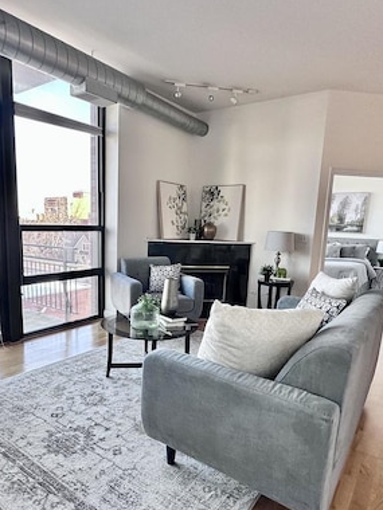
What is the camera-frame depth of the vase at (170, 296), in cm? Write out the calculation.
Edge pixels: (171, 277), (168, 316)
Physical size across the line of sight ≈ 32.8 cm
Size in pixels = √((171 - 168)² + (316 - 277)²) = 39 px
Focal length ≈ 360 px
Distance from the camera = focal length · physical size / size in pixels = 360 · 32.8 / 39 = 302.8 cm
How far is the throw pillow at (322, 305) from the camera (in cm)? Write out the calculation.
Edge pixels: (306, 292), (337, 315)
Physical size across the line of sight ≈ 27.8 cm
Size in pixels = √((337 - 306)² + (315 - 292)²) = 39 px
Distance from the camera = focal length · physical size / size in pixels = 360 · 27.8 / 39 = 256.6 cm
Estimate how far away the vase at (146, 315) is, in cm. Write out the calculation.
Edge pixels: (141, 300), (141, 330)
Physical size across the line of sight ≈ 22.9 cm
Size in pixels = 330 - 300 = 30 px
Distance from the camera = focal length · physical size / size in pixels = 360 · 22.9 / 30 = 274.8 cm
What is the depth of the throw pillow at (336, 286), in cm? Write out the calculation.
Edge pixels: (310, 283), (357, 290)
Physical size across the line of sight ≈ 34.3 cm
Size in pixels = √((357 - 310)² + (290 - 283)²) = 48 px
Distance from the camera = focal length · physical size / size in pixels = 360 · 34.3 / 48 = 257.2 cm
